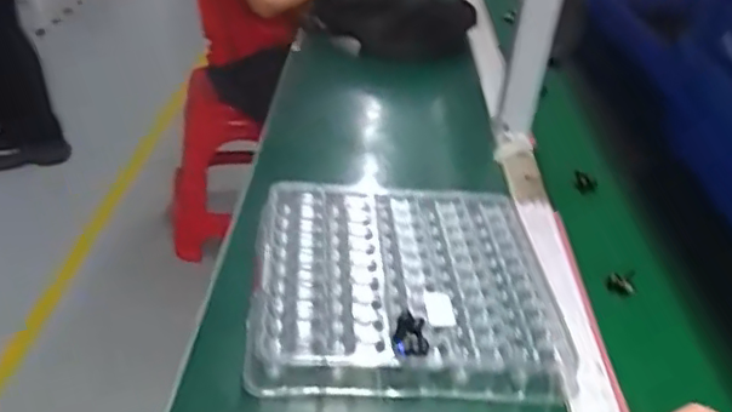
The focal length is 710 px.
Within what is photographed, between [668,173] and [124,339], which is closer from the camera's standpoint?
[668,173]

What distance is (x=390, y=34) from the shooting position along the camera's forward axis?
1.14m

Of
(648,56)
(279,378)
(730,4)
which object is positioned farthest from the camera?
(648,56)

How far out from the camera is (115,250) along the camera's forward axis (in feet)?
6.42

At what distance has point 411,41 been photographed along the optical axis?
3.721 ft

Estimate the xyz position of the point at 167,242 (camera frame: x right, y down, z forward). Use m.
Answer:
(-0.539, 0.101, 1.936)

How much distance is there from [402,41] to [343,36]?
97 mm

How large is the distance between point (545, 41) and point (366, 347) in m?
0.53

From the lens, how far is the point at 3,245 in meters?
1.87

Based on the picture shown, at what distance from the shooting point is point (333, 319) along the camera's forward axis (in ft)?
1.90

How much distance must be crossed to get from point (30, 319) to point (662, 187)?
1.69 m

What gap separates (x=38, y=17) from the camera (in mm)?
2588

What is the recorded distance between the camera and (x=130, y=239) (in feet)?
6.40

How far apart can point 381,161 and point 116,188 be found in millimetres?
1003

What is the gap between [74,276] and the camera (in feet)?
6.42

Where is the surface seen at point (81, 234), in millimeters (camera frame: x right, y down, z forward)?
(-788, 79, 1974)

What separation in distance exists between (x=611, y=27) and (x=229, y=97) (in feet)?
2.78

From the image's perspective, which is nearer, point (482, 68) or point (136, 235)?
point (482, 68)

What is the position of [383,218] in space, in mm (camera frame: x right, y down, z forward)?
(18, 13, 711)

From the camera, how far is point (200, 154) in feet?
6.17

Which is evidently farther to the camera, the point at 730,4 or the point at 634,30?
the point at 634,30

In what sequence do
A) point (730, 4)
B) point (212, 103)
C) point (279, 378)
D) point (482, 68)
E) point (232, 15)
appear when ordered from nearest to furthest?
point (279, 378)
point (730, 4)
point (482, 68)
point (232, 15)
point (212, 103)

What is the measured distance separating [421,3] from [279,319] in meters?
0.70
